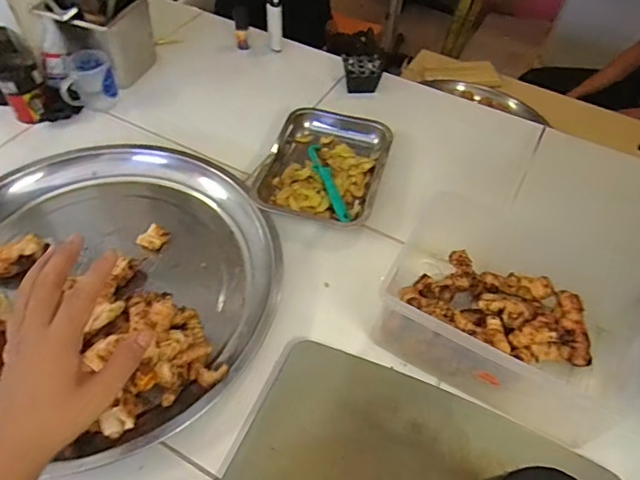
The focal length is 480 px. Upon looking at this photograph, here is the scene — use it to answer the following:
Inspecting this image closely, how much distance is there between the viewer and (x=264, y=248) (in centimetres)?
66.6

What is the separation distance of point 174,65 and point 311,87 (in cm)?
29.8

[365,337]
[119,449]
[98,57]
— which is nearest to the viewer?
[119,449]

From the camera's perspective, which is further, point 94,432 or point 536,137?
point 536,137

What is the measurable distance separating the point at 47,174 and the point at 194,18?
1.886 ft

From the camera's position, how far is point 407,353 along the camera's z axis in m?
0.577

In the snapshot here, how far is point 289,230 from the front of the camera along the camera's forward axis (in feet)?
2.311

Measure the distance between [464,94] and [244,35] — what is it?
2.048 ft

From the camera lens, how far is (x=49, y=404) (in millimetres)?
336

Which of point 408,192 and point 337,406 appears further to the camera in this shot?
point 408,192

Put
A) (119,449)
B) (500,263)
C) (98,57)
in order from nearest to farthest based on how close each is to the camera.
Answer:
1. (119,449)
2. (500,263)
3. (98,57)

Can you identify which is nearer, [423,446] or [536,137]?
[423,446]

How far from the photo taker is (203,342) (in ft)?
1.899

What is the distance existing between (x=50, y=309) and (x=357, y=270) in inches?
16.39

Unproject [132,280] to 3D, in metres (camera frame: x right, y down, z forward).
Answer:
(-0.259, 0.056, 0.657)

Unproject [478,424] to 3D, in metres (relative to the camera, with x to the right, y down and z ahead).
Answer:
(0.182, 0.212, 0.546)

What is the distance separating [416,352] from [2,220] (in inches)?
24.40

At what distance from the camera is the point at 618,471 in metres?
0.511

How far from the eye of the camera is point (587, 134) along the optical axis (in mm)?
1264

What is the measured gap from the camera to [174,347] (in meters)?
0.550

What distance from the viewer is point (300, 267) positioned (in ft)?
2.217

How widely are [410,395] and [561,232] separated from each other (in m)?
0.367

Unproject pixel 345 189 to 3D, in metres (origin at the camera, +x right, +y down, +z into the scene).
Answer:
(0.042, -0.082, 0.775)
